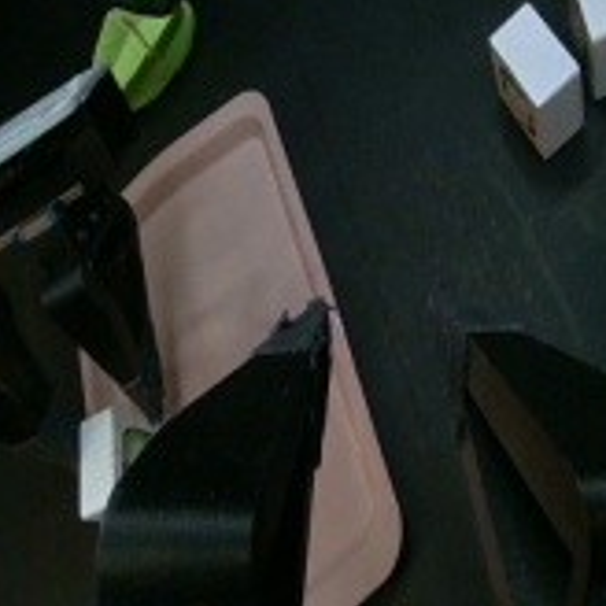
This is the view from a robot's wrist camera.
Between the point at (12, 168) and the point at (456, 20), what's closest to the camera?
=> The point at (12, 168)
distance camera the point at (363, 123)
Round it.
=> ~0.32 m
The point at (363, 16) is how far from the camera? Round it.
=> ~0.34 m
What's the range from the camera to the point at (127, 249)? Round it.
=> ~0.22 m
At what distance from the camera does the point at (271, 238) appear? Round it.
=> ~0.32 m
Quick one: depth of the point at (452, 234)? Round it.
=> ~0.28 m
